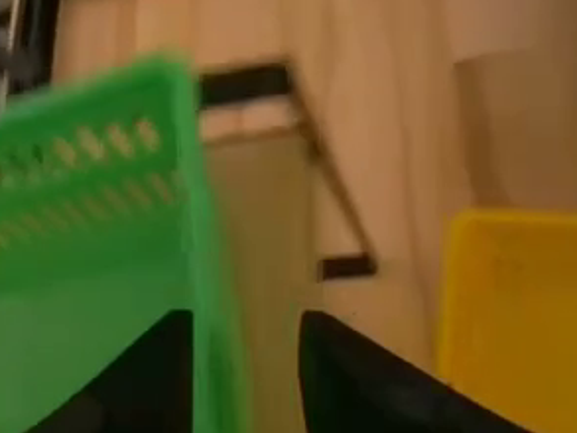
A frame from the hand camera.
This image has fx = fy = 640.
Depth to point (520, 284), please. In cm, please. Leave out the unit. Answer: 29.3
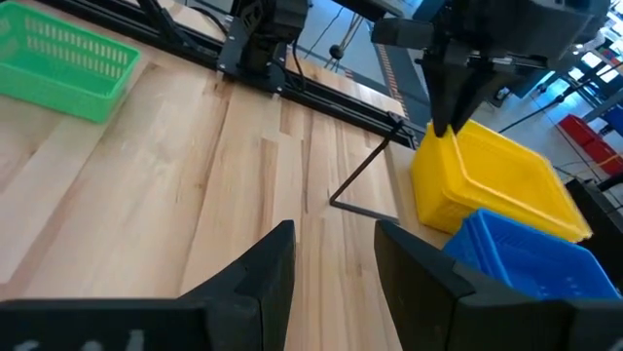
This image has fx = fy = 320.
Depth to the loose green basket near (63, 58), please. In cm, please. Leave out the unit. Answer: 42.0
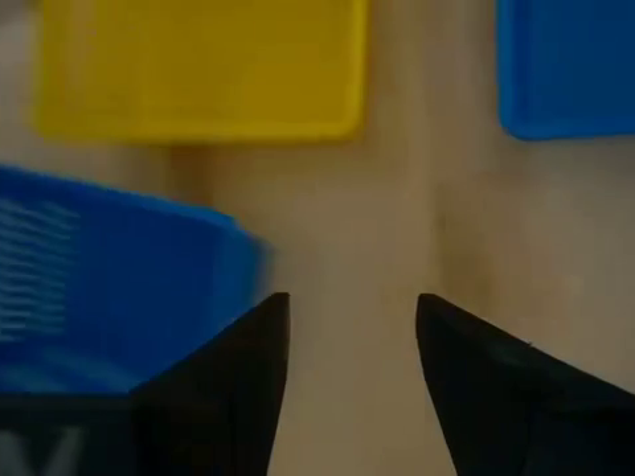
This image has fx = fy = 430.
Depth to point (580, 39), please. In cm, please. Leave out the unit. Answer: 16.5
